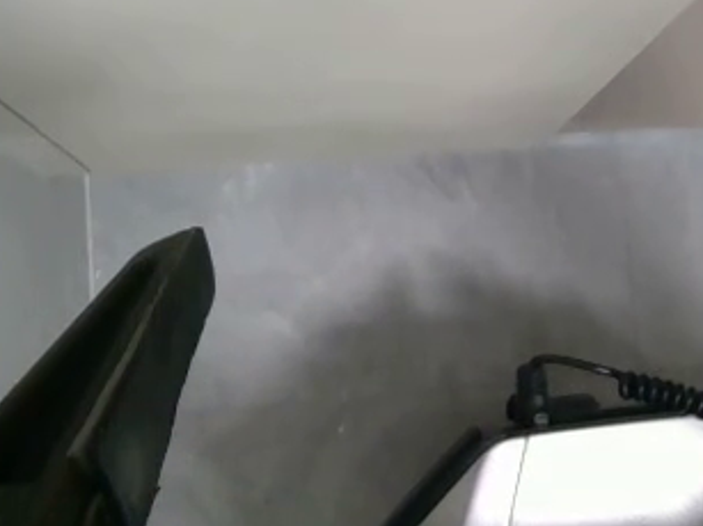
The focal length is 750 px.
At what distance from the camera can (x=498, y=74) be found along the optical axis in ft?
1.37

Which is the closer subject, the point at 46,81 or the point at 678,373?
the point at 46,81

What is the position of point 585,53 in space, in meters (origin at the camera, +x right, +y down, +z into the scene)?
(0.128, -0.115, 0.398)

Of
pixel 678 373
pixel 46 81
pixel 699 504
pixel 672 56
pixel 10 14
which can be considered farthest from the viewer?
pixel 678 373

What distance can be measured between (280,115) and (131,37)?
129mm

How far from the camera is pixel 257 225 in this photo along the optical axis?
28.71 inches

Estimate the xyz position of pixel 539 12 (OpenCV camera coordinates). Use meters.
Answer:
(0.087, -0.116, 0.340)

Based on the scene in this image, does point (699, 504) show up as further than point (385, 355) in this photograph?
No

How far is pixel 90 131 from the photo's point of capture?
0.45 meters

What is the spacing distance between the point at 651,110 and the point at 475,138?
19.5 cm

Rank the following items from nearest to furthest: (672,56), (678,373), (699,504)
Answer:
(699,504), (672,56), (678,373)

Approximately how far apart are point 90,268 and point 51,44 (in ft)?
1.32

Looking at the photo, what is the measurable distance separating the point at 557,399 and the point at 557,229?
10.06 inches

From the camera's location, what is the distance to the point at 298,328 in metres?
0.73

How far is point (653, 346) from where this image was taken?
752mm

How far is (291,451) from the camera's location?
0.72 m

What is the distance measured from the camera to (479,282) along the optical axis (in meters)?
0.74

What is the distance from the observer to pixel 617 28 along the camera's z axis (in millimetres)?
365

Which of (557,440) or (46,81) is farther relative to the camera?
(557,440)

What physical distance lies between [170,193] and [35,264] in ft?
0.52

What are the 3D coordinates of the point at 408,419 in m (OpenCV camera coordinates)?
(0.058, 0.155, 0.731)

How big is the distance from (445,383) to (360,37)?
453mm

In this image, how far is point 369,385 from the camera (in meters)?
0.73
